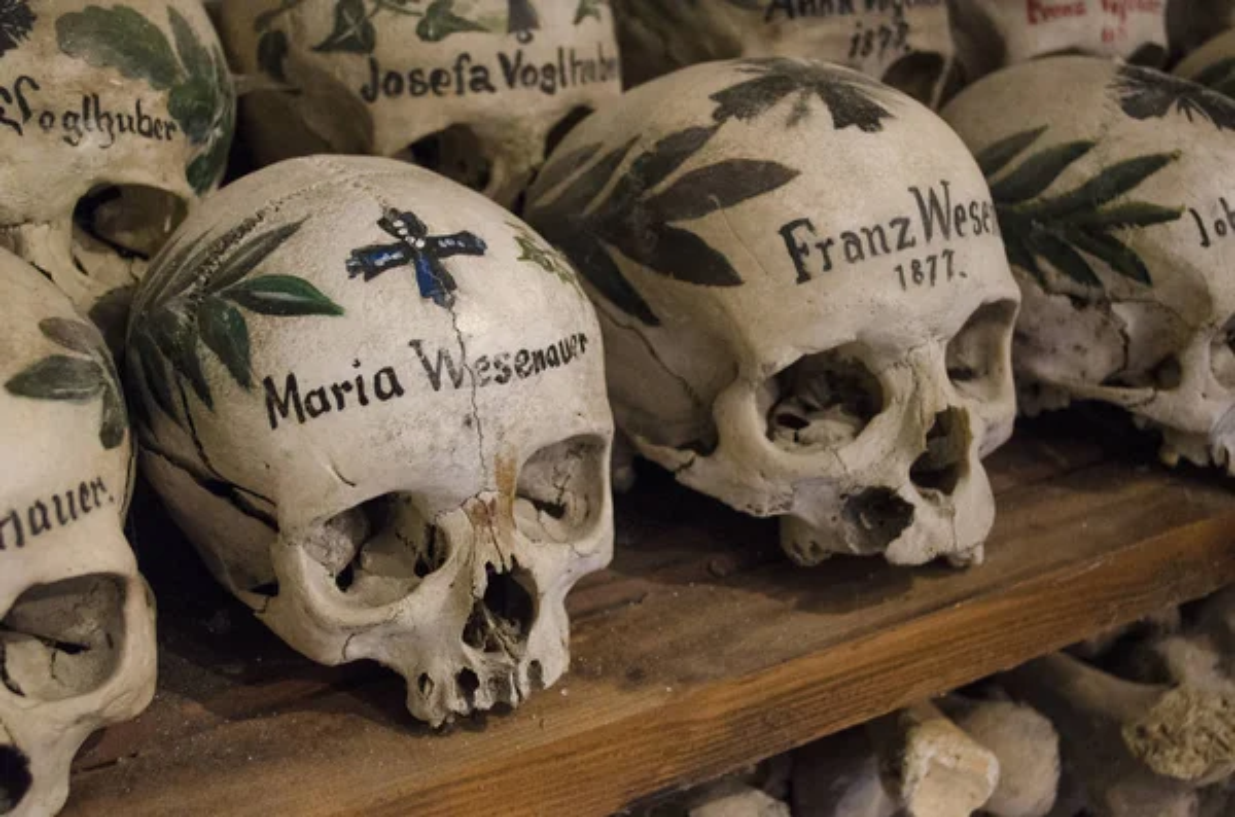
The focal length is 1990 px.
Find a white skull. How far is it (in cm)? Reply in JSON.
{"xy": [379, 424], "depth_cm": 54.1}
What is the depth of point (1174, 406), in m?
0.695
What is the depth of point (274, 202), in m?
0.573
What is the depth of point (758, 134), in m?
0.616
